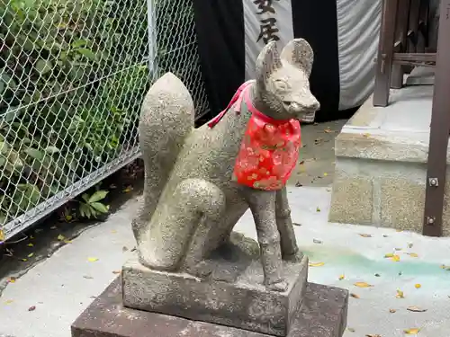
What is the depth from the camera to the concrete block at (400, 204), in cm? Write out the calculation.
Edge pixels: (402, 178), (402, 229)
Physical size across the view ≈ 27.6 cm
Size in the image = 229 - 178 = 51 px
Focal length ≈ 610 px
Distance = focal length * physical size / size in the image = 610 * 27.6 / 51 = 330.1 cm
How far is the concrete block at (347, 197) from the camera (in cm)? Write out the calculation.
Edge pixels: (350, 176), (350, 223)
Physical size across the view ≈ 26.3 cm
Size in the image = 223 - 176 = 47 px
Distance = focal length * physical size / size in the image = 610 * 26.3 / 47 = 341.3 cm
